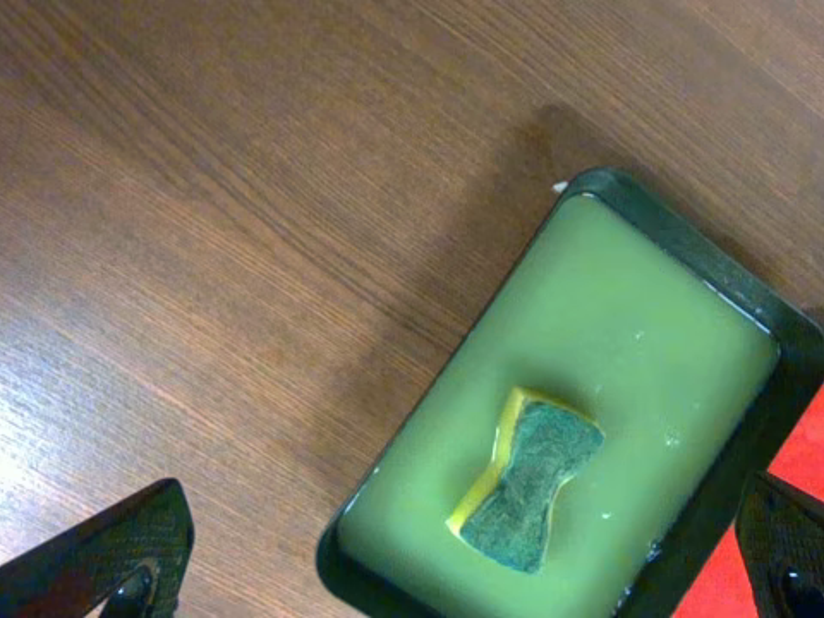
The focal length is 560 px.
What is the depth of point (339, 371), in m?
0.322
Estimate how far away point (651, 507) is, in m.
0.342
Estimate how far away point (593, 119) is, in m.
0.347
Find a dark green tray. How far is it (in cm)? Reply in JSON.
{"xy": [361, 589], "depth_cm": 30.7}
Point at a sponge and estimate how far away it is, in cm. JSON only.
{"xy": [548, 443], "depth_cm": 31.5}
